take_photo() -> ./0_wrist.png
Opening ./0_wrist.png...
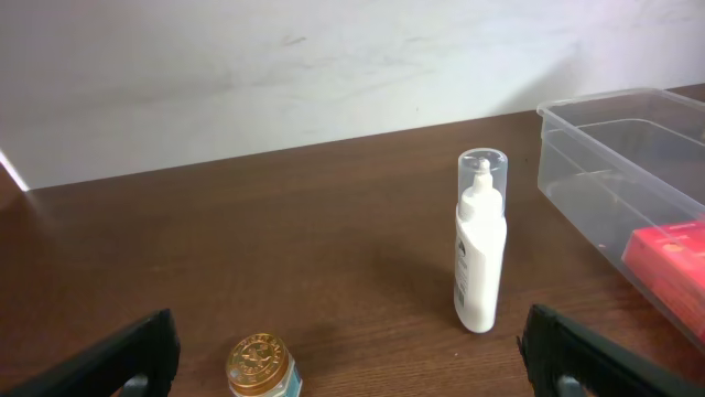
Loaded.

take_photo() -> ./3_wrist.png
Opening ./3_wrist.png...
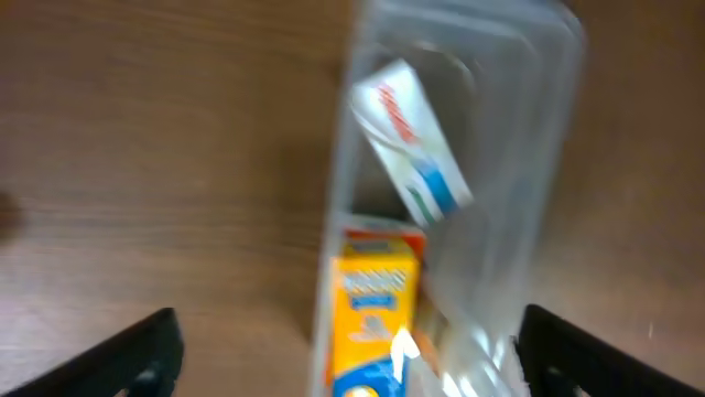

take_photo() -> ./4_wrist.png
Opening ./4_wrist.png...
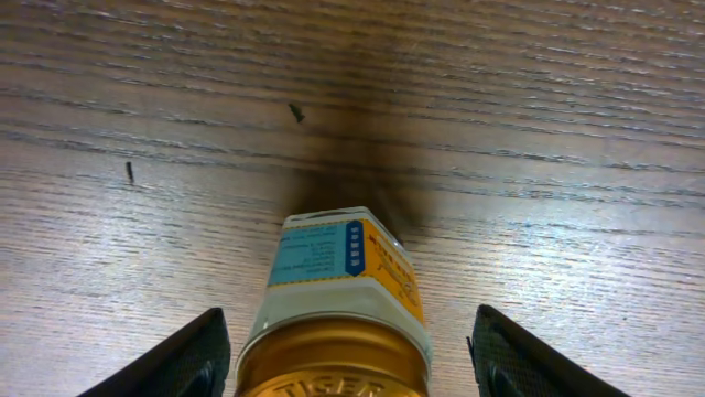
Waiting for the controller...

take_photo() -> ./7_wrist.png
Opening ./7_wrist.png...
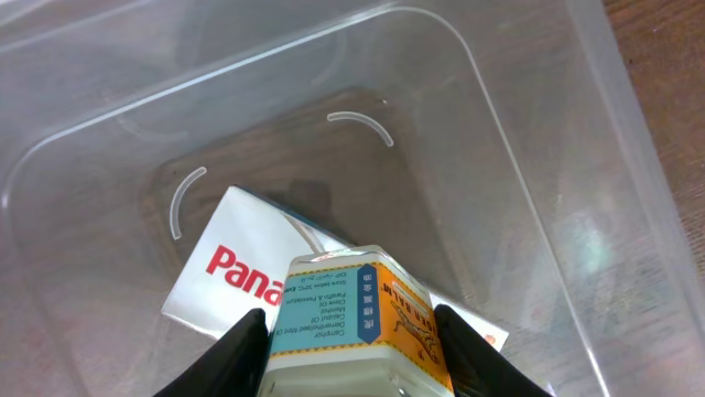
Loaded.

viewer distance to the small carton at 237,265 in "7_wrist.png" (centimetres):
12.6
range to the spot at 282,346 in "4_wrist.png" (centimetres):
6.3
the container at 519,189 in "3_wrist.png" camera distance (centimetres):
33.5
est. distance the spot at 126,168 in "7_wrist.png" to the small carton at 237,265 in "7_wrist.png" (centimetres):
6.7
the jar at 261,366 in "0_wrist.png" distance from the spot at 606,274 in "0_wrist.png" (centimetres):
29.3
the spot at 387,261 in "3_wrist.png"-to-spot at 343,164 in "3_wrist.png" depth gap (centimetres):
6.5
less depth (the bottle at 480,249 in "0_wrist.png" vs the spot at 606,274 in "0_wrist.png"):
bottle at 480,249 in "0_wrist.png"
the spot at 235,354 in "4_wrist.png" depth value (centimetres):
13.3
